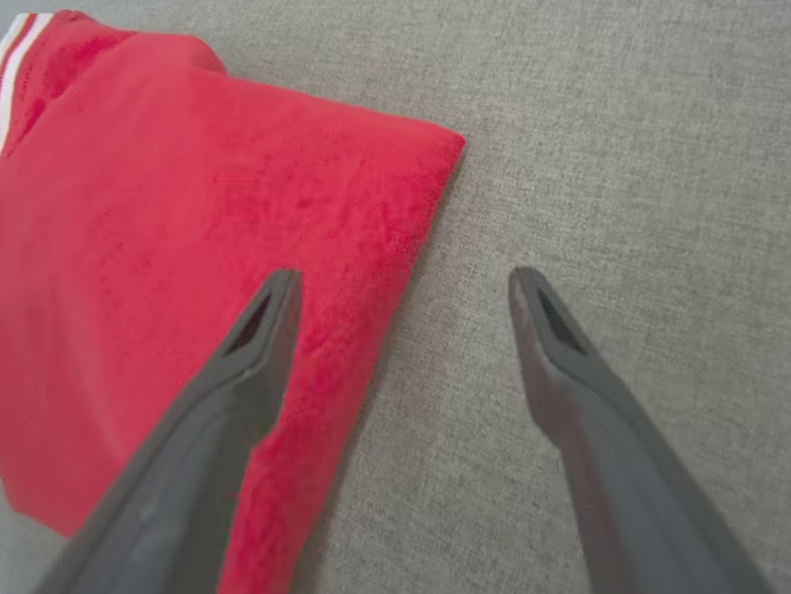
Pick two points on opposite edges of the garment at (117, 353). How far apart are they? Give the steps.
Real size ≈ 14.1 cm
Opposite edges: (48, 528), (228, 75)
Size in pixels = √((228 − 48)² + (528 − 75)²) = 487 px
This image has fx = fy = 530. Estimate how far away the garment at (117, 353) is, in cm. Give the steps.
Depth = focal length × real size / size in pixels = 530 × 14.1 / 487 = 15.3 cm
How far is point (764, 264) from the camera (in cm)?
11.7
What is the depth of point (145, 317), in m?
0.143
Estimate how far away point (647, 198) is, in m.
0.132
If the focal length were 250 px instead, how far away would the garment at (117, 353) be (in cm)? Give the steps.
Depth = focal length × real size / size in pixels = 250 × 14.1 / 487 = 7.2 cm
